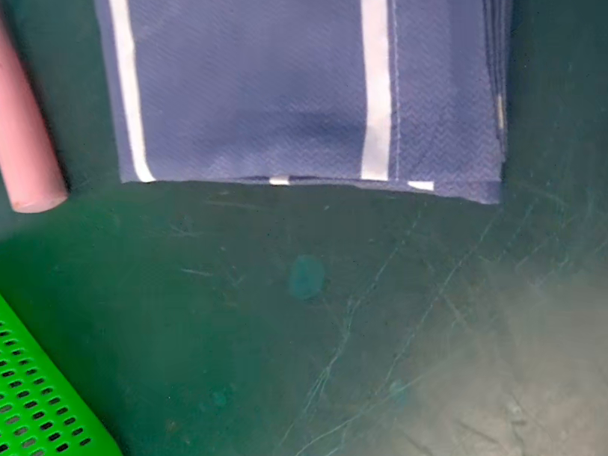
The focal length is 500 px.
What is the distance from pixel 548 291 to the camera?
148 millimetres

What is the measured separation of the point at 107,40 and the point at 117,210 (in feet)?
0.243

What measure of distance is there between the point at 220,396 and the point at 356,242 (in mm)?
108

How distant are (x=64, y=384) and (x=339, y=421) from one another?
18.2 cm

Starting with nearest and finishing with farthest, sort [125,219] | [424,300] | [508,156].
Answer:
[508,156] < [424,300] < [125,219]

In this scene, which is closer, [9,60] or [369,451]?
[369,451]

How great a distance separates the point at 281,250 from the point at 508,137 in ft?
0.310

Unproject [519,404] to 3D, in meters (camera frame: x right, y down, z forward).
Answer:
(0.071, 0.054, 0.160)

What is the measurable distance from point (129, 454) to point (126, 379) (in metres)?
0.047

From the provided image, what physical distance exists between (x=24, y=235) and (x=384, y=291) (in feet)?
0.753

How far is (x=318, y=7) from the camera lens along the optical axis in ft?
0.541

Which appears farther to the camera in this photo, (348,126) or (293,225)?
(293,225)

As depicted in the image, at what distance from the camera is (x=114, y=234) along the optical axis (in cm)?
25.7

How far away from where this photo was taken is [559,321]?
148 millimetres

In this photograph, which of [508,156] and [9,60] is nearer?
[508,156]

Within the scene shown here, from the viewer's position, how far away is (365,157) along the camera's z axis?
16.2 cm

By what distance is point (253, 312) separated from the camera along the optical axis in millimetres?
217

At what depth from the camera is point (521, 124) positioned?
143 mm

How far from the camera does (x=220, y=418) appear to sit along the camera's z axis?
243 millimetres

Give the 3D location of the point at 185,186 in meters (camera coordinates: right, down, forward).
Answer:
(-0.051, -0.017, 0.223)

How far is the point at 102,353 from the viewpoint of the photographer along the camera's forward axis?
0.936 feet

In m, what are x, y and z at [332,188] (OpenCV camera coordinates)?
(0.011, -0.013, 0.182)

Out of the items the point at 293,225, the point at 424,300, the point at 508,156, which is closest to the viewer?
the point at 508,156
